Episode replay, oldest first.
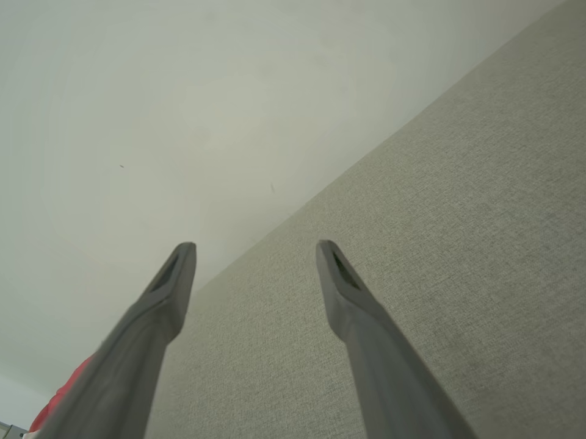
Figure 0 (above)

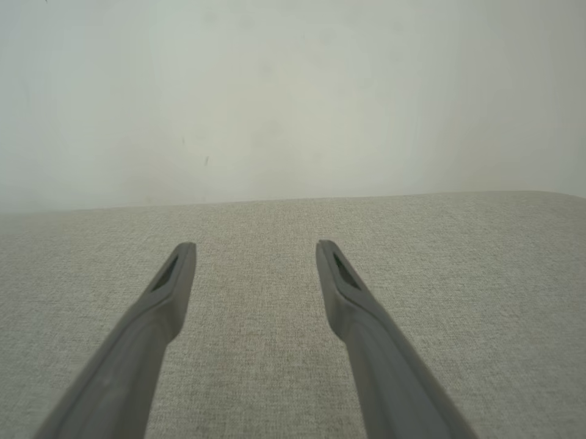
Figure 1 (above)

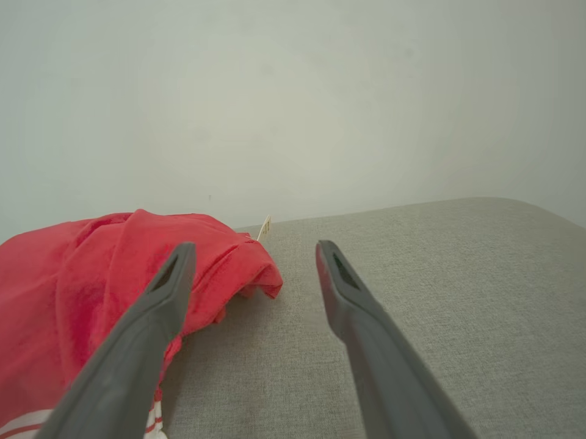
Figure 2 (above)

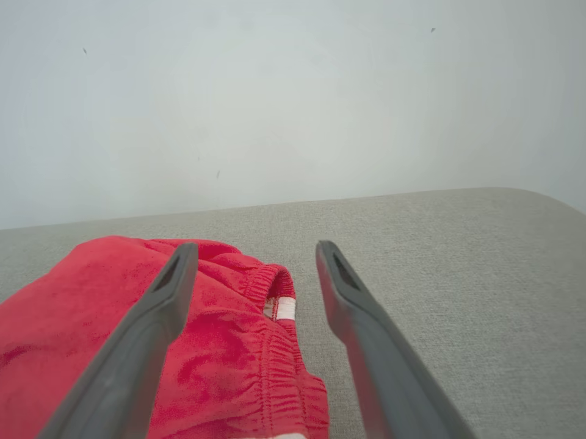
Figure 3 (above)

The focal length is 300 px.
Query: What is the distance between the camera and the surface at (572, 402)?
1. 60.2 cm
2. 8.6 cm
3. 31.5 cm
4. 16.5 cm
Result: 4
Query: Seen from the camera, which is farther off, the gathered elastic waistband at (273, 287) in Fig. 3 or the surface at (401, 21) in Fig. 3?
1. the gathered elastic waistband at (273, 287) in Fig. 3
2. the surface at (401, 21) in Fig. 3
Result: 2
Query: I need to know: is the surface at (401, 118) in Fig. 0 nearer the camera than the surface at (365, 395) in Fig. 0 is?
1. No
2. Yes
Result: 1
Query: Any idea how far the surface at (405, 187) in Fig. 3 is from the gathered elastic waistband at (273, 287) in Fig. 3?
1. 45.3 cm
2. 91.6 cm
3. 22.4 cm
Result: 1
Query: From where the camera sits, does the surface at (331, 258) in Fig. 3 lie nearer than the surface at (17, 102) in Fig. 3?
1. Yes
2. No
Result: 1
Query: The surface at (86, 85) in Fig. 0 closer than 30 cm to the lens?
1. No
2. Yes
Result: 1
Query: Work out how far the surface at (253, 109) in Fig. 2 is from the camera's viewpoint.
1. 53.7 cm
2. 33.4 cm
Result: 1
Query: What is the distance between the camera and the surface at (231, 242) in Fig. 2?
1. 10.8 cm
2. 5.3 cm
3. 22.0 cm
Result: 3
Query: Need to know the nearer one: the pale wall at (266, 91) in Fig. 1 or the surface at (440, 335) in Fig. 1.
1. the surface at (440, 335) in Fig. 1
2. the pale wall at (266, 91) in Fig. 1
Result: 1
